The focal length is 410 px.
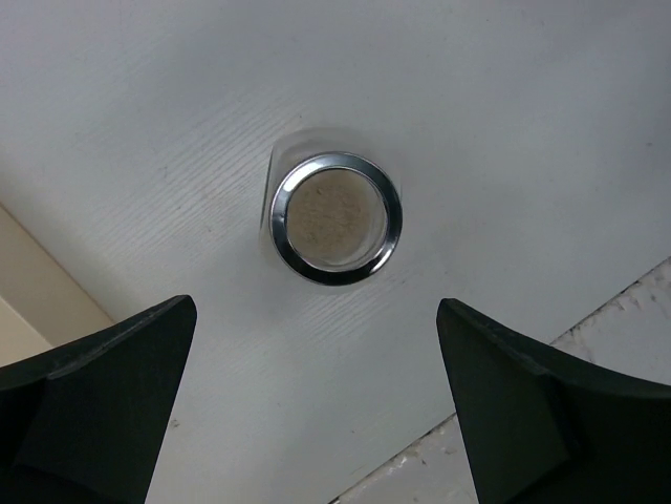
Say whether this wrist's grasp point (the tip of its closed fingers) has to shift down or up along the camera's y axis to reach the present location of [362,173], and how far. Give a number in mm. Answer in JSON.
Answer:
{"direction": "up", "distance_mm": 59}

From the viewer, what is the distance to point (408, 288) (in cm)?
32.3

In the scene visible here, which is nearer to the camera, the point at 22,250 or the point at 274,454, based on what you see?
the point at 22,250

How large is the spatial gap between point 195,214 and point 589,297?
12.81 inches

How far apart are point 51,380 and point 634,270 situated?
40.7 cm

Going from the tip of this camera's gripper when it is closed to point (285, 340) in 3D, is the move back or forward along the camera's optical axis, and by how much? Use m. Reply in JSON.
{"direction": "forward", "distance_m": 0.170}

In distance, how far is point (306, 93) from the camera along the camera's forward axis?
293mm

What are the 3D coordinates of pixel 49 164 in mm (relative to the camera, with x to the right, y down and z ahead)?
(-197, -66, 283)

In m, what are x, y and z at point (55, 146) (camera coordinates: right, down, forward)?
(-0.192, -0.078, 0.281)

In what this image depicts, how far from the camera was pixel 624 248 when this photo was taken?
1.106ft

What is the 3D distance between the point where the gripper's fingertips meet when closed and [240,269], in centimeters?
17.0

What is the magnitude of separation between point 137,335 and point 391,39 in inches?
10.78

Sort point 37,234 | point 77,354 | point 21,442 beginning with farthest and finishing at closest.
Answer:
point 37,234 > point 77,354 > point 21,442

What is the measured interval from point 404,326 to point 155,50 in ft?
0.886

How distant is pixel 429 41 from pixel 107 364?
0.981 ft

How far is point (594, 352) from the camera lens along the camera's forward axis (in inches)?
13.72

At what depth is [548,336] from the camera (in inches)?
13.47

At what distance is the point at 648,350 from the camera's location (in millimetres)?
354

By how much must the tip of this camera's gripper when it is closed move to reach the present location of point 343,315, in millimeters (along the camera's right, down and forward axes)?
(15, 27, 172)

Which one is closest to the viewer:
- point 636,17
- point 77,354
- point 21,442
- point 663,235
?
point 21,442

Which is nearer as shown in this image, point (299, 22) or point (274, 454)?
point (299, 22)

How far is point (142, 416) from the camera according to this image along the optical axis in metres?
0.111

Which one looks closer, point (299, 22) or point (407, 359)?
point (299, 22)

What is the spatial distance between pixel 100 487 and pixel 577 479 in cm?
9.8

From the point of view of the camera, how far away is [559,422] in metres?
0.068

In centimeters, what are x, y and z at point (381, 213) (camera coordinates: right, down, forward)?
(2.5, -2.3, 20.8)

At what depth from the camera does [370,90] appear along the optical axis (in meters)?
0.297
